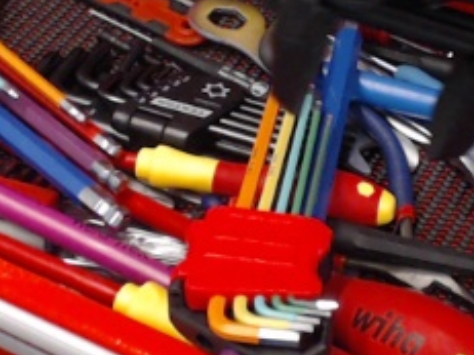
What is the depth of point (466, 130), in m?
0.386
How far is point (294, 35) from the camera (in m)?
0.368
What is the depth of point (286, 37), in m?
0.369
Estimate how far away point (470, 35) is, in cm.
37.0
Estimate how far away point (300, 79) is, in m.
0.381
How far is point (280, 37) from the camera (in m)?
0.369
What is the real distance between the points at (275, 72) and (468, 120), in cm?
6.1
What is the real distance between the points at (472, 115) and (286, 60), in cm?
5.9
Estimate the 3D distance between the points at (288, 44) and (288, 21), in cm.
0.9
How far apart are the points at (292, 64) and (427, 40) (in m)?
0.041
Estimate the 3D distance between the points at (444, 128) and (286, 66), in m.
0.058
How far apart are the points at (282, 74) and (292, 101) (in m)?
0.012
